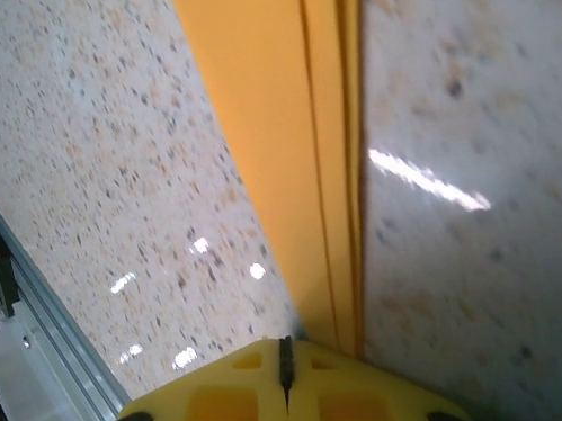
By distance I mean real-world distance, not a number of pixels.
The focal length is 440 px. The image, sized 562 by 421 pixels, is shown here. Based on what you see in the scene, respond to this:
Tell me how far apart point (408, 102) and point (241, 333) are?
0.07m

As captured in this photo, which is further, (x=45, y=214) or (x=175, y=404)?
(x=45, y=214)

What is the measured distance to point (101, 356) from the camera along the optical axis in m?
0.21

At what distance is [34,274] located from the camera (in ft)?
0.90

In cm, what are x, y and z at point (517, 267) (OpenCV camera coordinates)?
(3.0, 0.7, 5.5)

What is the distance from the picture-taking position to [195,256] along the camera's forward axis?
115 mm

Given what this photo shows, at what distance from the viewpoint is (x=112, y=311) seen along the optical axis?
17.9 centimetres

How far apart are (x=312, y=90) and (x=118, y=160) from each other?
82mm

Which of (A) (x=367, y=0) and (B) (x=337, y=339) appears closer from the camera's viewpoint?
(A) (x=367, y=0)

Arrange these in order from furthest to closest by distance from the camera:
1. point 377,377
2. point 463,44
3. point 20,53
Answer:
1. point 20,53
2. point 377,377
3. point 463,44

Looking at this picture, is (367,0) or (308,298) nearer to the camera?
(367,0)

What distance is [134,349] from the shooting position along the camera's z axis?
17.2 cm

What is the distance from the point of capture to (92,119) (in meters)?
0.14

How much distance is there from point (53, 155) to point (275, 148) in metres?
0.13

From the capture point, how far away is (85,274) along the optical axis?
191 millimetres

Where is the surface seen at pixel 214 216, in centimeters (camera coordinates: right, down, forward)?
(-1.5, 0.1, 10.3)

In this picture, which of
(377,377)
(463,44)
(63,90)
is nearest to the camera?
(463,44)

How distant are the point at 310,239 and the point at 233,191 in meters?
0.02

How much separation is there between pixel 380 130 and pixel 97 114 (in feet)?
0.33

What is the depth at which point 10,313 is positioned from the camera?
1.096 ft

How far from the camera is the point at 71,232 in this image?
188mm

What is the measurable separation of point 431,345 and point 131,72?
9.4 centimetres

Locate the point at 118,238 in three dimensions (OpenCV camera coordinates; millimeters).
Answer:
(-55, 9, 151)
